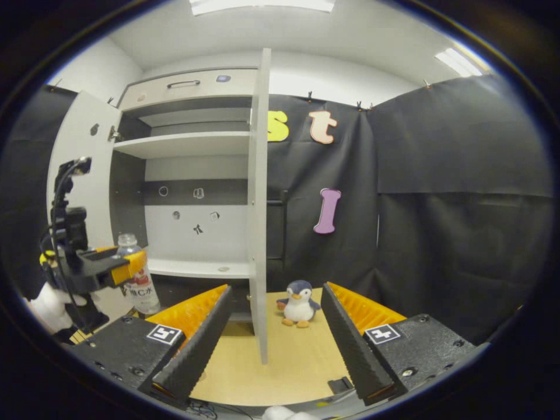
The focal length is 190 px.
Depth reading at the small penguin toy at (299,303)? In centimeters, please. 70.7
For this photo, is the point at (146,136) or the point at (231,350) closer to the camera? point at (231,350)
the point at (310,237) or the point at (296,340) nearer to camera point at (296,340)
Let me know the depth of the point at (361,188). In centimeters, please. 109.3
